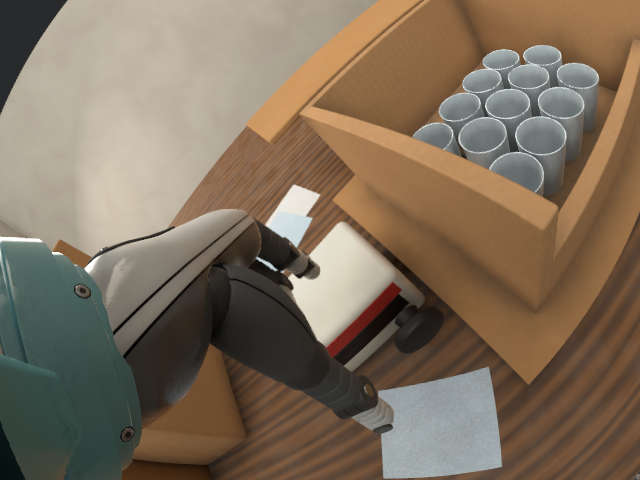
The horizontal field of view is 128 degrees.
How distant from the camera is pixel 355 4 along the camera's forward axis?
5.558ft

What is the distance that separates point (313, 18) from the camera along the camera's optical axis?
165.8 cm

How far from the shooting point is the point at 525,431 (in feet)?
0.534

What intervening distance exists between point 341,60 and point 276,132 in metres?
0.131

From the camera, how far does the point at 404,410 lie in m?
0.246

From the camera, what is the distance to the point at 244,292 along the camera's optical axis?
3.25 inches

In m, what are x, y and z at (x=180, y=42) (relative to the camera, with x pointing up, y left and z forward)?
(1.288, 0.910, 1.397)

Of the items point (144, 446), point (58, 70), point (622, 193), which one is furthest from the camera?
point (58, 70)

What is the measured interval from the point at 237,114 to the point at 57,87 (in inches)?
53.61

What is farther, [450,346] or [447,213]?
[450,346]

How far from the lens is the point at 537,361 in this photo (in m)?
0.183

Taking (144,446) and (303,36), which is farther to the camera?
(303,36)

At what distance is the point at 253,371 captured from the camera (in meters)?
0.403

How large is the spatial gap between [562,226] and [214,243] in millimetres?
201

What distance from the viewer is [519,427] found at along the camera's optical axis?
168 mm

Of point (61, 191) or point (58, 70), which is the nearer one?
point (58, 70)

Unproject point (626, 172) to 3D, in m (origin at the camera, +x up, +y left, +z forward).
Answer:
(0.073, -0.333, 0.175)

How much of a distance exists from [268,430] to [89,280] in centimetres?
37.9

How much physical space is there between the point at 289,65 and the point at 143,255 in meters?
2.157

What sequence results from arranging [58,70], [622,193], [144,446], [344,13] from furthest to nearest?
1. [344,13]
2. [58,70]
3. [144,446]
4. [622,193]

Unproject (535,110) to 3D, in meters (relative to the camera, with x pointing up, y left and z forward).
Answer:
(0.149, -0.248, 0.239)

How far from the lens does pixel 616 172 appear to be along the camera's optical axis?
166 millimetres
